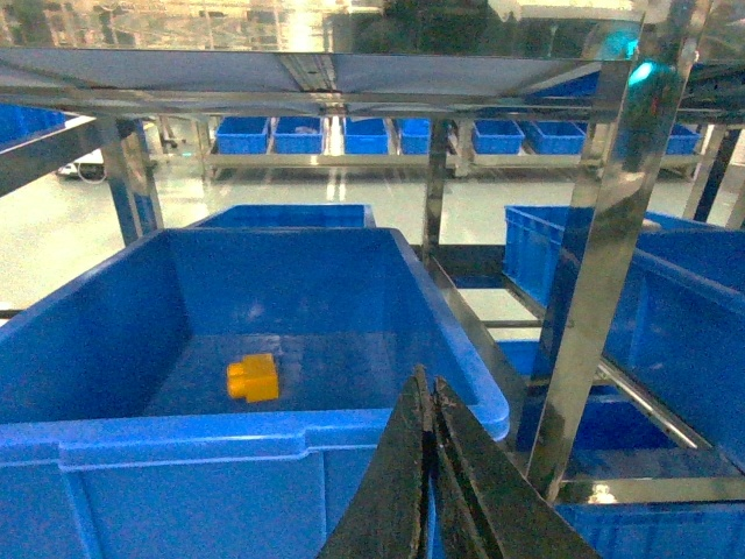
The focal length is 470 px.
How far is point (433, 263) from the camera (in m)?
1.097
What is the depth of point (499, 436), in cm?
26.3
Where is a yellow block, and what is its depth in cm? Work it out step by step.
Location: (254, 377)
Endpoints: (227, 380), (277, 376)
Span in pixels = √((277 - 227)² + (380 - 376)²) = 50 px
Real span ≈ 6.0 cm
Distance = focal length × real span / span in pixels = 470 × 6.0 / 50 = 56.4 cm
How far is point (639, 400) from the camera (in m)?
0.646
